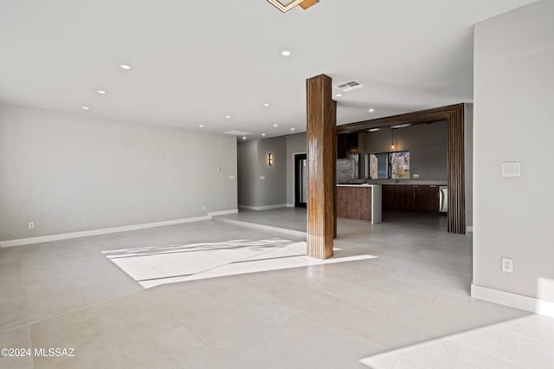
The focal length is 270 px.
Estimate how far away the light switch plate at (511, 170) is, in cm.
250.2
